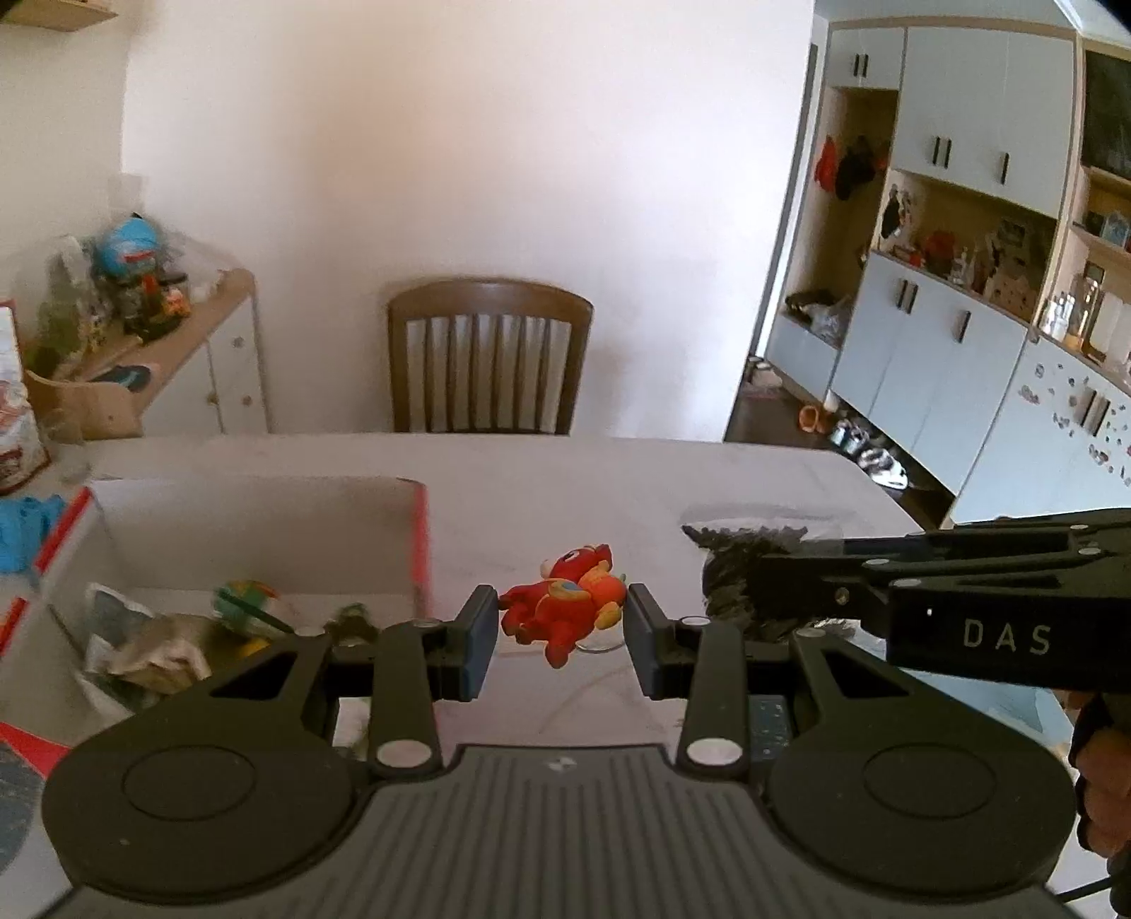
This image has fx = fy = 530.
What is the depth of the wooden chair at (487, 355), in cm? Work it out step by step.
Actual size ≈ 43.3 cm
Opposite edges: (388, 353), (584, 358)
Size in pixels = √((584 − 388)² + (358 − 353)²) = 196 px
Depth = focal length × actual size ÷ size in pixels = 530 × 43.3 ÷ 196 = 117.1 cm
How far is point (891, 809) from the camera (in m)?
0.042
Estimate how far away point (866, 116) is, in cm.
214.1
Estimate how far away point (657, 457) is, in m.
0.617
